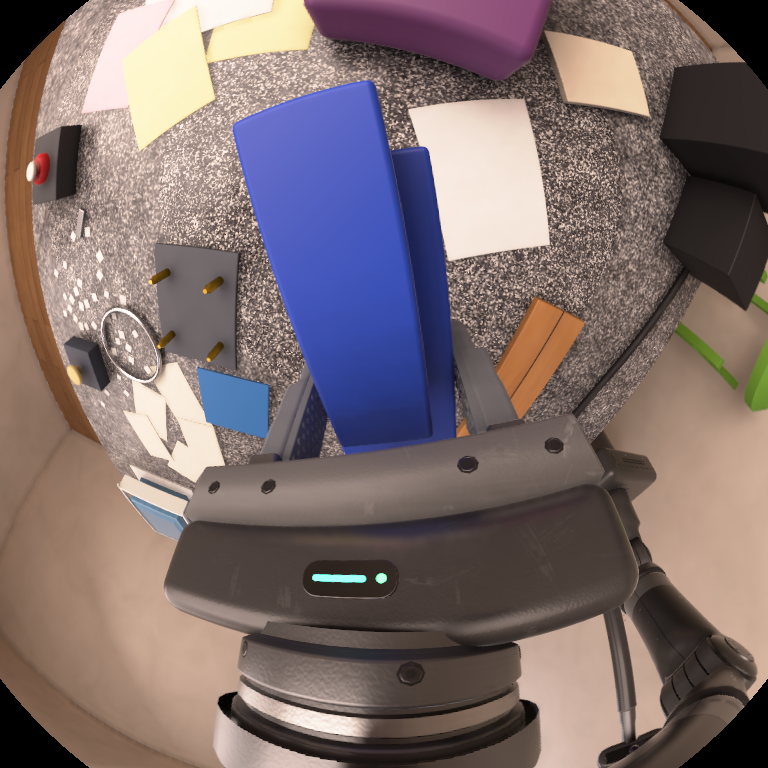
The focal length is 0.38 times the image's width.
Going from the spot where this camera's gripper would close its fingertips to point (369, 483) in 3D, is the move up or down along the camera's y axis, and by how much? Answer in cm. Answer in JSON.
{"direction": "down", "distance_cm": 4.0}

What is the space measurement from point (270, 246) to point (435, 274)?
5.5 centimetres

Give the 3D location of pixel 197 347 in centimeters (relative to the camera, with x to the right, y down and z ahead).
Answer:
(-28.1, -5.5, 37.6)

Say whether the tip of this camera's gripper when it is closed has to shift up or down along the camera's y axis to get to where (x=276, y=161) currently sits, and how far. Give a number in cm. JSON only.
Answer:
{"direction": "up", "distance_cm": 3.3}

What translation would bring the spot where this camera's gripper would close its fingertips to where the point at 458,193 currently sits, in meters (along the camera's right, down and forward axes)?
(0.077, -0.184, 0.103)

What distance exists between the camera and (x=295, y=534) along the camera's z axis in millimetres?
56

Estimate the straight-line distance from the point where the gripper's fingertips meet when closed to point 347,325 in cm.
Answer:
7.8

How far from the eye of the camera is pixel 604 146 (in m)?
0.191

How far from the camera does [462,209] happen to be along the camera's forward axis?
0.268 meters

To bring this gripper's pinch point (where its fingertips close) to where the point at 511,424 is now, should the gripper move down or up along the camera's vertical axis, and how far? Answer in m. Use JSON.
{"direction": "down", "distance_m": 0.030}

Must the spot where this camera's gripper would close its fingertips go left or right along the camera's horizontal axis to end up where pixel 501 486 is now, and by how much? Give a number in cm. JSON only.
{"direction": "right", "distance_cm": 2.2}

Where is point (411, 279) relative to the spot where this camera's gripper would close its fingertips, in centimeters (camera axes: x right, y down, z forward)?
(0.5, -0.8, -8.5)

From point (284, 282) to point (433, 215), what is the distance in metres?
0.051

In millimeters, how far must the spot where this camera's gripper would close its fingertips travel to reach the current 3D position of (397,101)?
271

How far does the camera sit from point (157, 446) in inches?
21.52

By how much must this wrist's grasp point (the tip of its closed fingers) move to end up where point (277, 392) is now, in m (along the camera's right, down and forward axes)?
(-0.168, 0.031, 0.280)

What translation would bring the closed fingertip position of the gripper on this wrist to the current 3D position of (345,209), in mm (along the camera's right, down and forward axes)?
(-10, -22, -96)

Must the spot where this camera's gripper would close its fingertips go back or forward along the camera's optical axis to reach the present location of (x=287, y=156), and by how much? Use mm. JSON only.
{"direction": "back", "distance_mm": 104}

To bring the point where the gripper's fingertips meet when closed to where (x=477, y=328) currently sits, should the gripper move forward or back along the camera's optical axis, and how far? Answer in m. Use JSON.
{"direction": "forward", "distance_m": 0.206}

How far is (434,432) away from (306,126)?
0.131m
